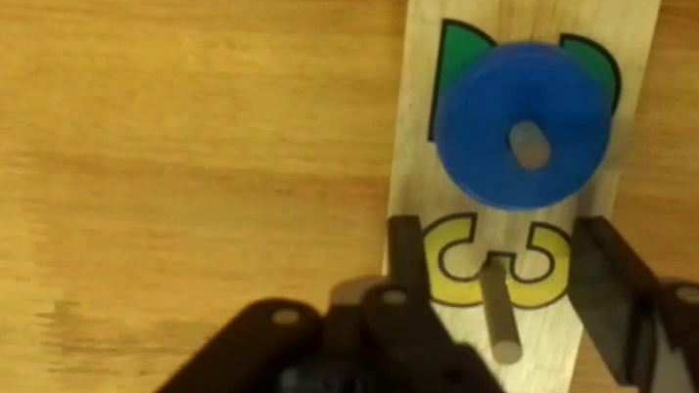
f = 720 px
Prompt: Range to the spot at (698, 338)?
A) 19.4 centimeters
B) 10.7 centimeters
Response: B

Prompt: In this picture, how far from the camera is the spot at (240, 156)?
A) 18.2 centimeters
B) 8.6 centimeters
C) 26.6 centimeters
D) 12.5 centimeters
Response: A

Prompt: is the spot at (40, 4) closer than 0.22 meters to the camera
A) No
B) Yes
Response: B

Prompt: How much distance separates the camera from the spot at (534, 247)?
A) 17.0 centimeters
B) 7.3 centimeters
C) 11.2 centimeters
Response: A

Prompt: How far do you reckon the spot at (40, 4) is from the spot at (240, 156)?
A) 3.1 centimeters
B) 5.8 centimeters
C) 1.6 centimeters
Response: B

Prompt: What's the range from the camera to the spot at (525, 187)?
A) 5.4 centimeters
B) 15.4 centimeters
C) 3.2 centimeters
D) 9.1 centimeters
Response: B

